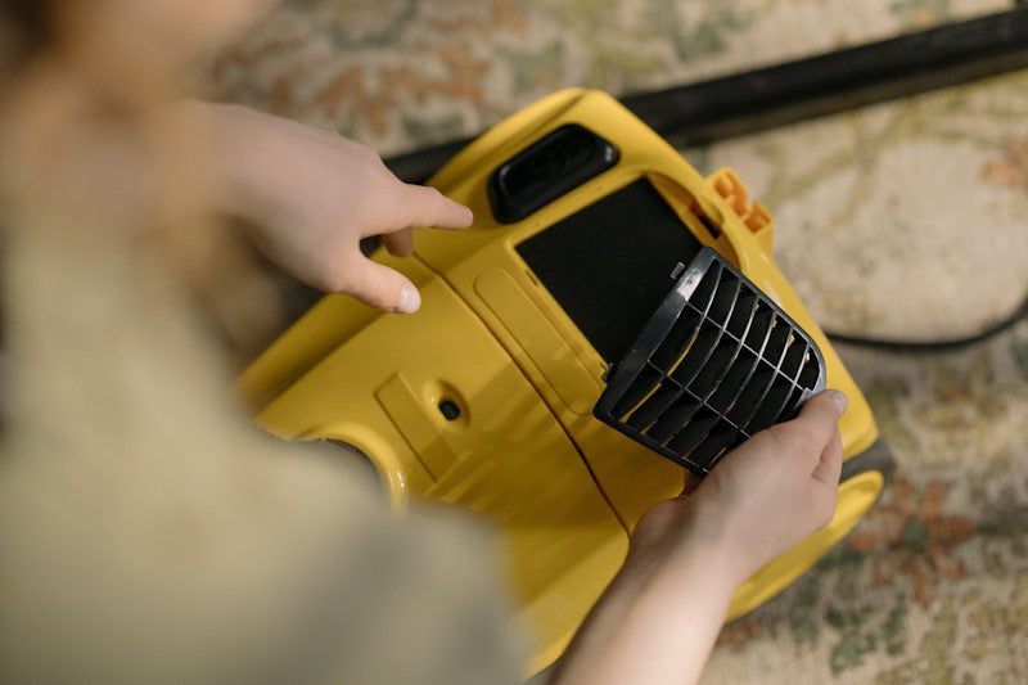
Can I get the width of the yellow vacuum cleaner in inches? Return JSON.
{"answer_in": 11.4}
